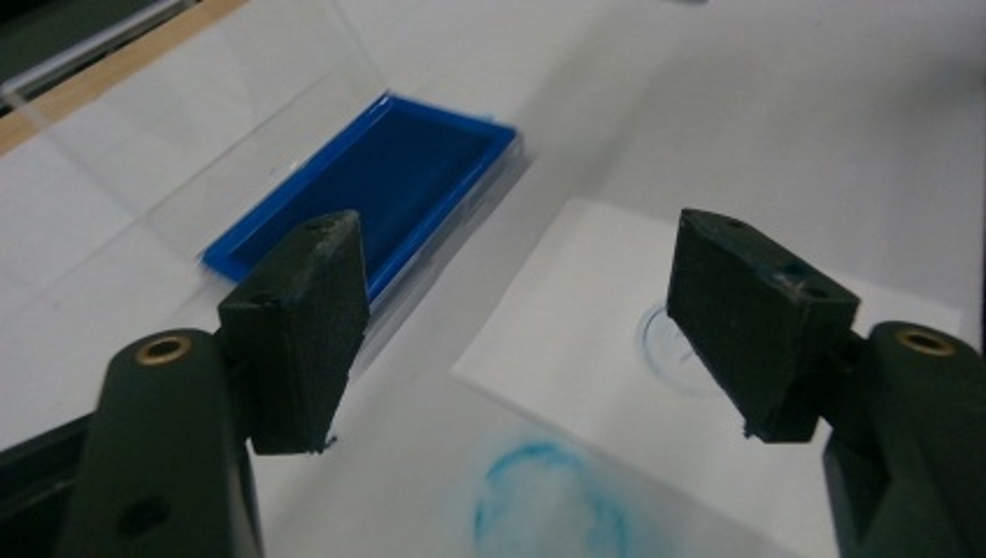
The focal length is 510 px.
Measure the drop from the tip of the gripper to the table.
I'd estimate 8 centimetres.

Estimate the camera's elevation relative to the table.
It's 17 centimetres up.

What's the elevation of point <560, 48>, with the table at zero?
Its height is 0 centimetres.

